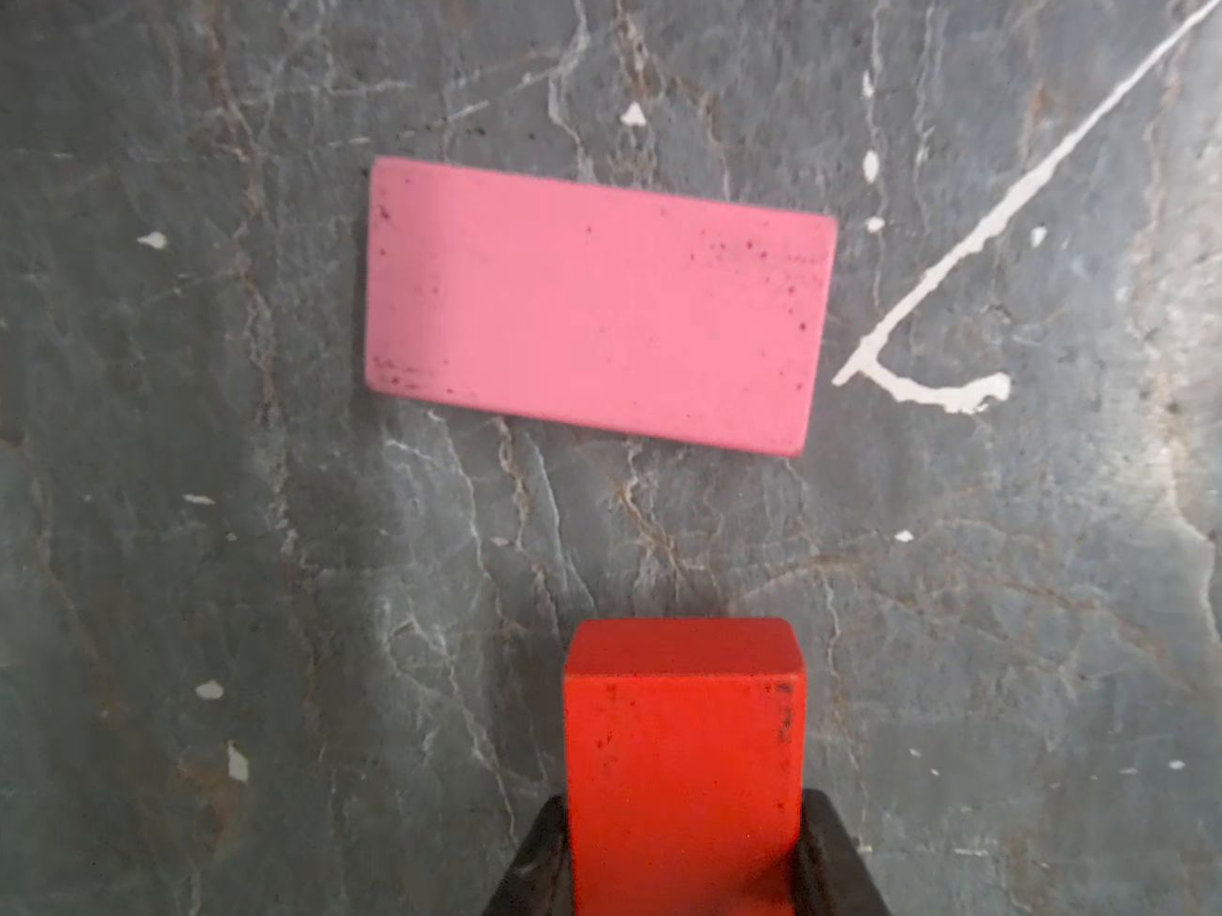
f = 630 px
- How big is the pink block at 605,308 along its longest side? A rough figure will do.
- 6 centimeters
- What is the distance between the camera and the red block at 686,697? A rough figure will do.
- 7 centimeters
